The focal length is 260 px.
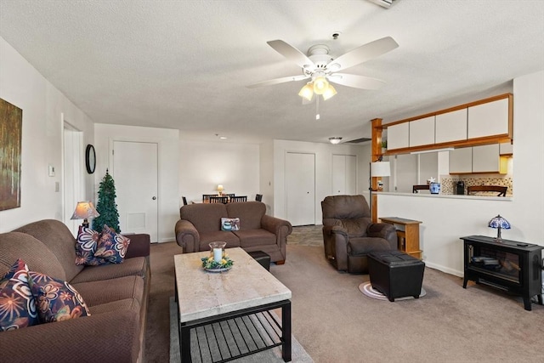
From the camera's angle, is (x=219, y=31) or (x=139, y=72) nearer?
(x=219, y=31)

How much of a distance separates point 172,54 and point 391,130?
3.61 metres

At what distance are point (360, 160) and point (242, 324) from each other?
258 inches

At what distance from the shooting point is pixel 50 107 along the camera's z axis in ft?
9.09

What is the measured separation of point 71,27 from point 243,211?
312 centimetres

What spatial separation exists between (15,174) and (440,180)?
6.61 metres

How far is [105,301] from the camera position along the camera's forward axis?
1.68 meters

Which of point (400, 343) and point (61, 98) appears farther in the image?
point (61, 98)

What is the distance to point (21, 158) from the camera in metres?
2.14

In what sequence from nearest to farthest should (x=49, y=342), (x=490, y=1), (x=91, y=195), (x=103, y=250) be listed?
1. (x=49, y=342)
2. (x=490, y=1)
3. (x=103, y=250)
4. (x=91, y=195)

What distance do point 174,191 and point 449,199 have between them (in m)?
4.78

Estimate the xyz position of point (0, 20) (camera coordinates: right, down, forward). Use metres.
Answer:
(-1.80, -1.06, 1.72)

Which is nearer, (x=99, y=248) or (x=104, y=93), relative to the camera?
(x=99, y=248)

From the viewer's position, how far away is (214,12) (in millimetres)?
1637

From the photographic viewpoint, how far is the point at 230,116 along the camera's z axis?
4.24 m

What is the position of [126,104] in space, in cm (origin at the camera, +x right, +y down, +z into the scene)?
(-204, -107, 364)

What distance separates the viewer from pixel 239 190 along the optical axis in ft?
23.3

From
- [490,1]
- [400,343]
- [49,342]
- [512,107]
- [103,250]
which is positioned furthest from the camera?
[512,107]

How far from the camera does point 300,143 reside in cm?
693

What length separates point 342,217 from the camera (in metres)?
4.13

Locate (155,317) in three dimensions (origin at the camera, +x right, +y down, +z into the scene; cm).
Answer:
(-105, 123, 235)

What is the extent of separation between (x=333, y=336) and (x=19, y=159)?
2.89 meters

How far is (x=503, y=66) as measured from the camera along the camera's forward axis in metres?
2.48
